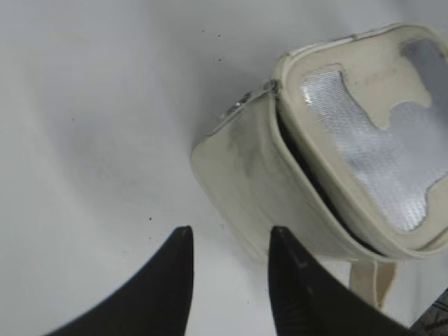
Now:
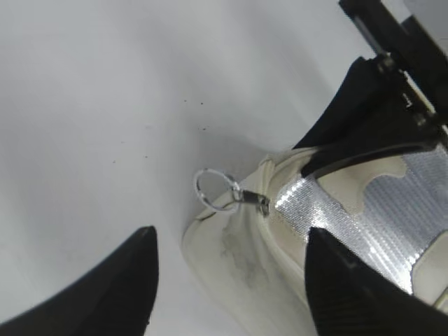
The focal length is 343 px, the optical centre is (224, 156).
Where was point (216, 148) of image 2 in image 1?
[231, 78]
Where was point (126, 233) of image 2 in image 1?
[137, 140]
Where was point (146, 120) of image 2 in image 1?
[164, 42]
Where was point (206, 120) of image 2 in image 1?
[223, 51]
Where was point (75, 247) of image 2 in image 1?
[89, 144]
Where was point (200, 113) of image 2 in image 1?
[218, 44]
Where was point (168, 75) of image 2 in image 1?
[189, 2]
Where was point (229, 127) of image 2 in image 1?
[245, 61]
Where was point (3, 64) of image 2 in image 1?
out of view
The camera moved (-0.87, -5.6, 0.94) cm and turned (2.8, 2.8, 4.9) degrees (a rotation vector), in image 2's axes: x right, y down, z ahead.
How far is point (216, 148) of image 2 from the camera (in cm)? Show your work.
Same point in image 1: (231, 78)
Lens distortion: small
Without the rotation = (231, 78) rotated by (-2.8, -2.8, -4.9) degrees = (208, 96)
Shift in y = 96 - 148 = -52 px
Pixels from centre = 96 - 156 = -60 px
Depth = (focal length · move down - pixels from centre · move ahead) / shift = (343 · (-5.6) - (-60) · 0.94) / (-52) = (-1920.8 - (-56.4)) / (-52) = -1864.4 / (-52) = 35.9 cm
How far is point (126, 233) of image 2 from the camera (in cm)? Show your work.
Same point in image 1: (137, 140)
Lens distortion: small
Without the rotation = (137, 140) rotated by (-2.8, -2.8, -4.9) degrees = (119, 165)
Shift in y = 165 - 233 = -68 px
Pixels from centre = 165 - 156 = 9 px
Depth = (focal length · move down - pixels from centre · move ahead) / shift = (343 · (-5.6) - 9 · 0.94) / (-68) = (-1920.8 - 8.46) / (-68) = -1929.26 / (-68) = 28.4 cm
